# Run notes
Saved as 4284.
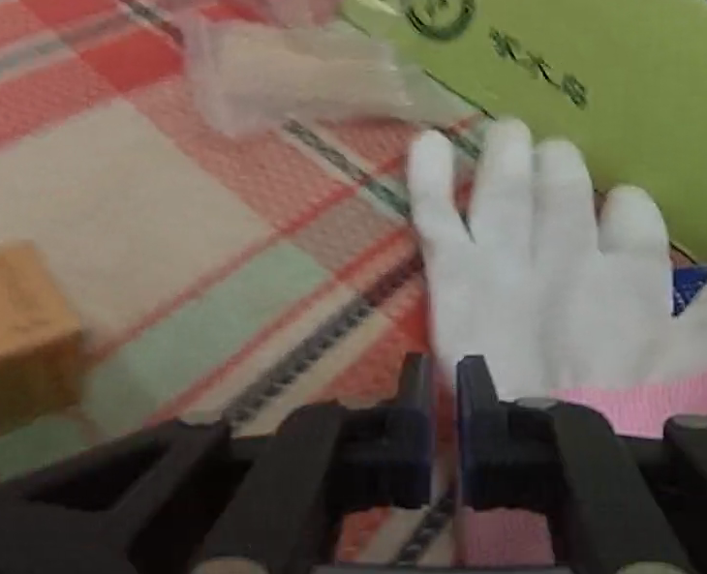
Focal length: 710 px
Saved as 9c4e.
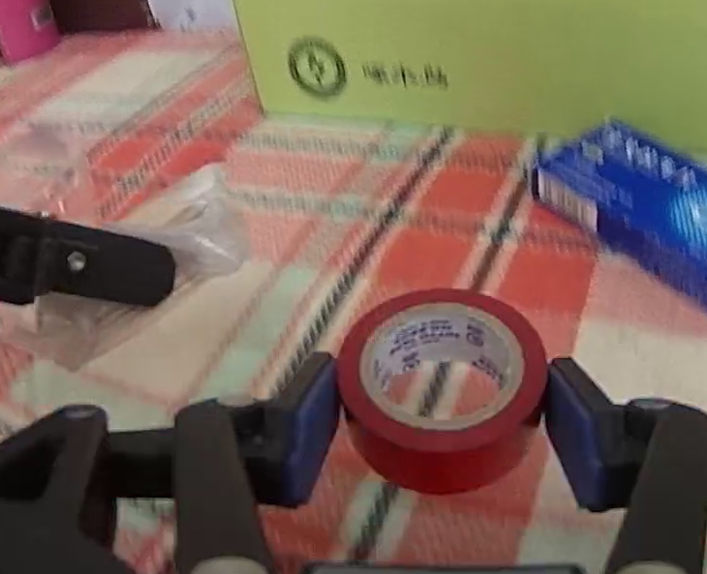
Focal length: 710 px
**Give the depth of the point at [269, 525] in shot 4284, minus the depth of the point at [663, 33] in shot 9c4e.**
-20.6 centimeters

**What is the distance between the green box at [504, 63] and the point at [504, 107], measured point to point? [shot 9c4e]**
2.5 centimeters

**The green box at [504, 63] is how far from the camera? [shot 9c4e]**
32.3 centimeters

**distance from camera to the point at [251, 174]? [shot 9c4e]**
36.5 centimeters

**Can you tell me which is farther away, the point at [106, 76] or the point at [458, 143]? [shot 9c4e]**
the point at [106, 76]

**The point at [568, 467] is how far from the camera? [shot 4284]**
8.1 centimeters

